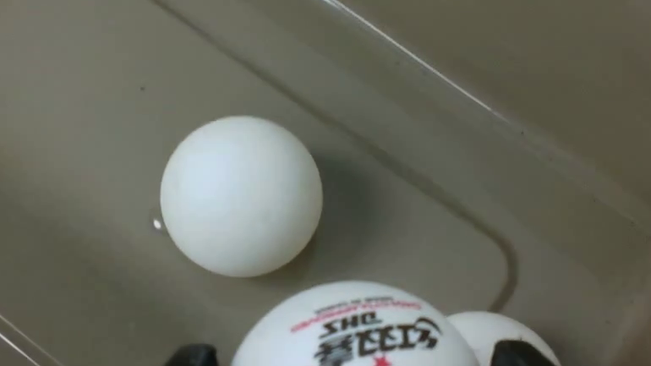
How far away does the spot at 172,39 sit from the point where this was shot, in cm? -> 22.5cm
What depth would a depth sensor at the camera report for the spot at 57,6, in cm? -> 22.6cm
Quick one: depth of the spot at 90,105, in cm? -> 21.5cm
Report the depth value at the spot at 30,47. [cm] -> 22.1cm
